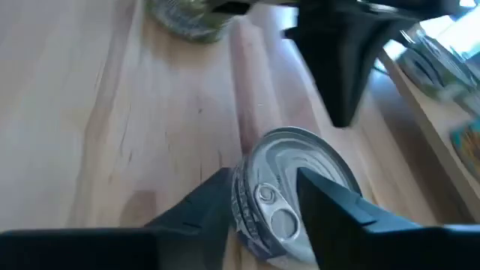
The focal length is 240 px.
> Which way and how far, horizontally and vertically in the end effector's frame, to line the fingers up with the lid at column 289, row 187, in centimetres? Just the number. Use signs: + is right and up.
(1.6, -2.3)
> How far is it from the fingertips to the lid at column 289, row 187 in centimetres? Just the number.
4.0
